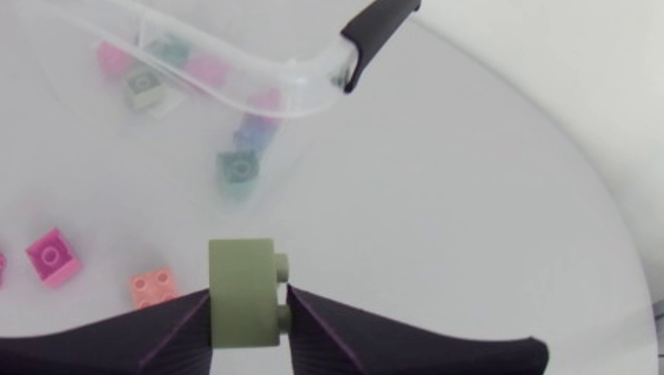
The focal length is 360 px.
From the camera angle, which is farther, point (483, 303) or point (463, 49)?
point (463, 49)

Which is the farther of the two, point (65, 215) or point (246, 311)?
point (65, 215)

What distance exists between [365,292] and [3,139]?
1.188 ft

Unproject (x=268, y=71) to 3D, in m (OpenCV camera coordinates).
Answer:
(-0.020, -0.038, 0.113)

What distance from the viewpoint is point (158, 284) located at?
206 millimetres

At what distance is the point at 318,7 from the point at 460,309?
0.434 metres

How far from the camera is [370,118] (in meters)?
0.378

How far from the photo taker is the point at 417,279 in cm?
29.6

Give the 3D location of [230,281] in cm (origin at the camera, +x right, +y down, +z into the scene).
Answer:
(-2.6, 2.5, 9.0)

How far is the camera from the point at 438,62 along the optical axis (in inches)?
19.54

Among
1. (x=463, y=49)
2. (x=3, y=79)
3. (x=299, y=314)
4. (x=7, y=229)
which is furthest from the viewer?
(x=463, y=49)

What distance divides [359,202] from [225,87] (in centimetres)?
21.5

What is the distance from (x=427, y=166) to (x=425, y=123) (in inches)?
2.54

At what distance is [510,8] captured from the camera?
1.530 feet

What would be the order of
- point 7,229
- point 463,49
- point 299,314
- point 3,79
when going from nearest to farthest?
point 299,314 → point 7,229 → point 3,79 → point 463,49

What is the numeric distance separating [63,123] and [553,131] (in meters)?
0.688

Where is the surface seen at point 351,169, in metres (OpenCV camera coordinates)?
(0.019, -0.017, 0.334)

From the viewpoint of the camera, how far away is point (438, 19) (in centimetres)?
53.8

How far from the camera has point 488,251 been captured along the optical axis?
34.0 cm

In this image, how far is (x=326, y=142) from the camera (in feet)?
1.120

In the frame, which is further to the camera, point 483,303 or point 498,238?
point 498,238

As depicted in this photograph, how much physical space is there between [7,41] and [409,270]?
545mm

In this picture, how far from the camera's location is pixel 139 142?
27.8 cm
